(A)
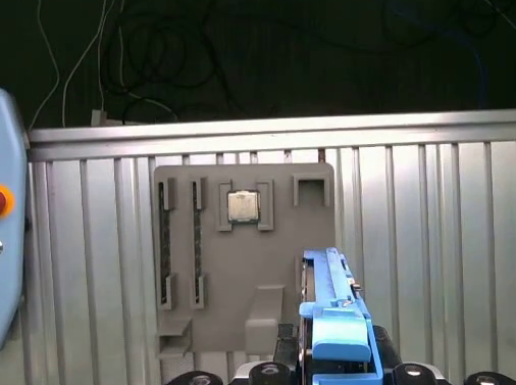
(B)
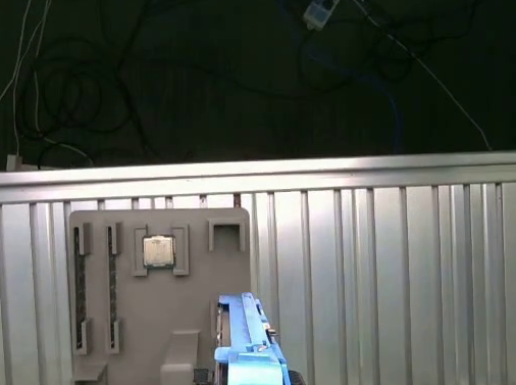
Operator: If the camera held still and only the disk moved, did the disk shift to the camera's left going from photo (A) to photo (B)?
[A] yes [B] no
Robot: [A]
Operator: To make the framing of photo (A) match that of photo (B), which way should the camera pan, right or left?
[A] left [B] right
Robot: [B]
